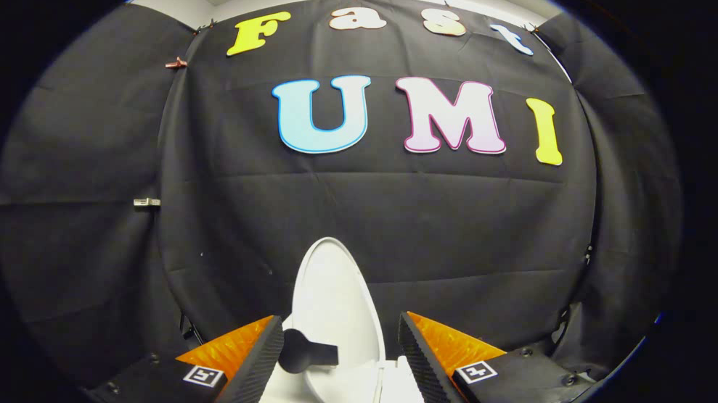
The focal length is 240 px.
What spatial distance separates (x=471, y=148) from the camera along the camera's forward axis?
0.71 meters

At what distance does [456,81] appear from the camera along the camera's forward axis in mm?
710

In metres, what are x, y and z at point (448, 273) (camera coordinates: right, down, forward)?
(0.293, 0.260, 0.699)

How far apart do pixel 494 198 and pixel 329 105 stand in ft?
2.10

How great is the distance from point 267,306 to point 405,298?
1.568 feet

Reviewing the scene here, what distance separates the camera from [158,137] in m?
0.67

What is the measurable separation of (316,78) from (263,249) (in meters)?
0.69

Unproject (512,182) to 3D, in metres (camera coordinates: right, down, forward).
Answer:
(0.537, -0.089, 0.704)

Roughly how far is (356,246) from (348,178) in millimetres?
237

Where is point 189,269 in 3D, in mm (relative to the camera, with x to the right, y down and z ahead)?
(-655, 288, 713)

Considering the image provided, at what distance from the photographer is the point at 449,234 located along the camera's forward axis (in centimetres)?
70.2

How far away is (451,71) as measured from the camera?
0.71 m

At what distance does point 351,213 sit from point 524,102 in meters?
0.86

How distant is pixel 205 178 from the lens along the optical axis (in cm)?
71.5

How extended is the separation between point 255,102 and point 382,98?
434 mm

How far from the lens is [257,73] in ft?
2.37

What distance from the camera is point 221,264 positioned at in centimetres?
72.1

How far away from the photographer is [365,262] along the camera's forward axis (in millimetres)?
703
